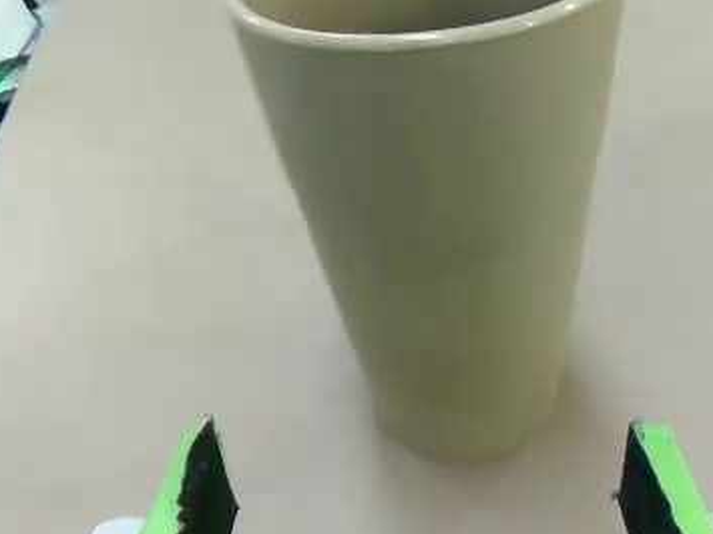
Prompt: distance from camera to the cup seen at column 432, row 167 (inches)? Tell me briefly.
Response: Close to 5.4 inches.

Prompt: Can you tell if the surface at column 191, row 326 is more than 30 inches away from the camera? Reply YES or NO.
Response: NO

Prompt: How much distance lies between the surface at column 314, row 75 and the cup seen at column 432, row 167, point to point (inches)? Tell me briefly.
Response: Close to 1.1 inches.

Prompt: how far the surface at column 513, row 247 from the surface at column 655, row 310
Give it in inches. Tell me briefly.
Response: Estimated: 5.2 inches.

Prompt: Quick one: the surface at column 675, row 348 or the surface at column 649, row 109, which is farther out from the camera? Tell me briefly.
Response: That would be the surface at column 649, row 109.

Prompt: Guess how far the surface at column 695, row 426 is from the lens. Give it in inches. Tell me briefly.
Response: I'd say 8.8 inches.

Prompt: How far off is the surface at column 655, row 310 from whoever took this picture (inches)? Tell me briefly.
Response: That's 10.2 inches.

